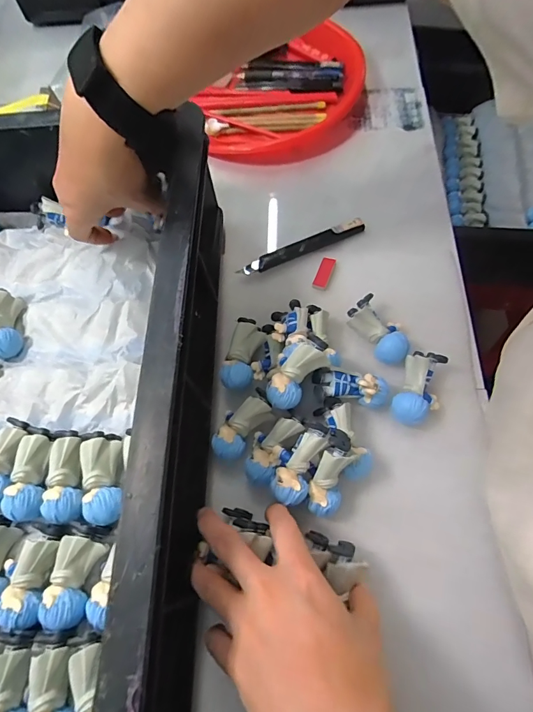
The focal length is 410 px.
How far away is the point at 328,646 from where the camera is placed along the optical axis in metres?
0.192

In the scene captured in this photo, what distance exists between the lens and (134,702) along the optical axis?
6.75 inches

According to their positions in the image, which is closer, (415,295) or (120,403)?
(120,403)

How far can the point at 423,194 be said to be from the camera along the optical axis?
447mm

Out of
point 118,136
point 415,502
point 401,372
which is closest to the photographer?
point 118,136

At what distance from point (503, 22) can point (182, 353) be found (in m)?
0.223

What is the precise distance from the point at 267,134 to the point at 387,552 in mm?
452

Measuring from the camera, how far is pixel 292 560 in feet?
0.756

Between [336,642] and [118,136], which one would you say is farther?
[118,136]

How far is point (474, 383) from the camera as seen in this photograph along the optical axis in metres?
0.353

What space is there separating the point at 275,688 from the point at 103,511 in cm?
14.6

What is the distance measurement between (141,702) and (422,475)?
0.786 ft

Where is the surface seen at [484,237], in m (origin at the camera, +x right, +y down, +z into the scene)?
(0.314, -0.171, 0.587)

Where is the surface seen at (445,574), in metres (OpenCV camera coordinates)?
(0.132, 0.160, 0.297)

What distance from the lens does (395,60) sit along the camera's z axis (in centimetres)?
51.3

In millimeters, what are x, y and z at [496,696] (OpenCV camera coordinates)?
(152, 225, 266)

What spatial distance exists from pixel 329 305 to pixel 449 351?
0.379ft

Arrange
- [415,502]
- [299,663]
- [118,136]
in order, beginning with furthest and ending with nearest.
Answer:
[415,502]
[118,136]
[299,663]

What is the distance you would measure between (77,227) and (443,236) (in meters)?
0.346

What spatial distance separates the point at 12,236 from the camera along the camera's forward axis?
405mm

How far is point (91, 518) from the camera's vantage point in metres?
0.266

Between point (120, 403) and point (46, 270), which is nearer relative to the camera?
point (120, 403)

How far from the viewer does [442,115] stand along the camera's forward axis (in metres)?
0.773
